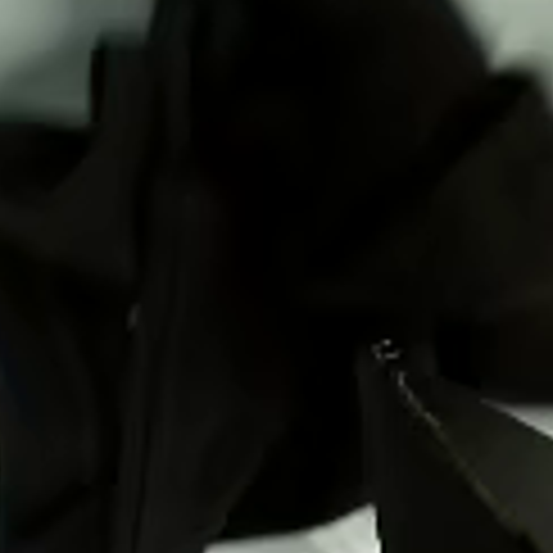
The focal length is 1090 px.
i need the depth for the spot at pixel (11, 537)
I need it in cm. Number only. 30.2
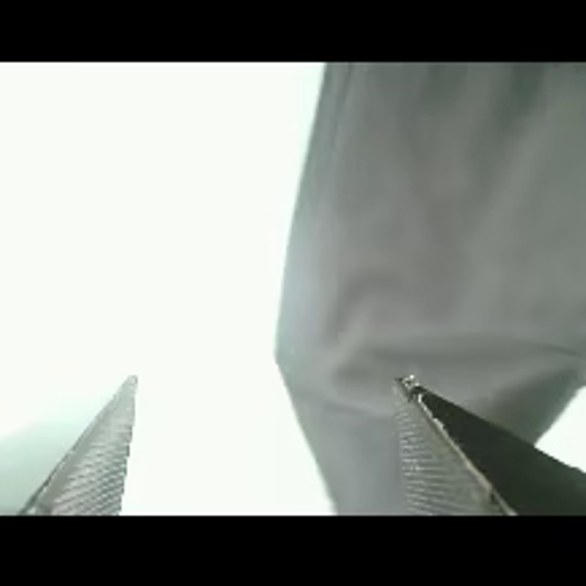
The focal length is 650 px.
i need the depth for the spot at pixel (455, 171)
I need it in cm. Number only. 24.0
